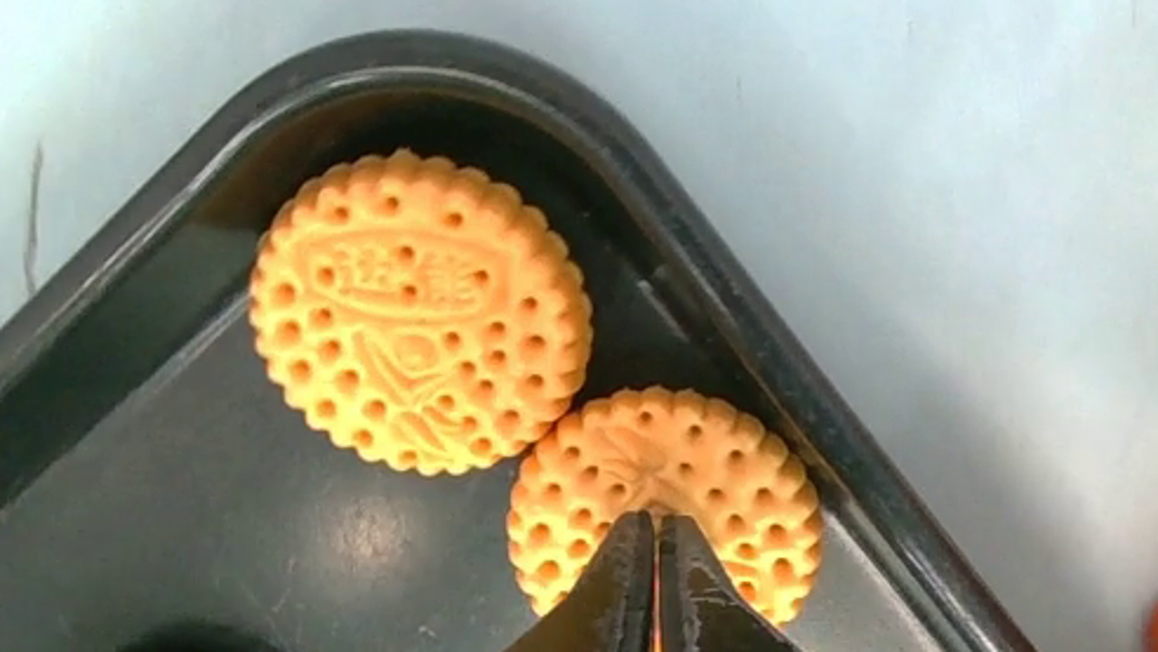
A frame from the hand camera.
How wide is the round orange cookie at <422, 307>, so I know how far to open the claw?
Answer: Around 5 centimeters
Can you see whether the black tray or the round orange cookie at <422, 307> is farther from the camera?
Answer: The black tray
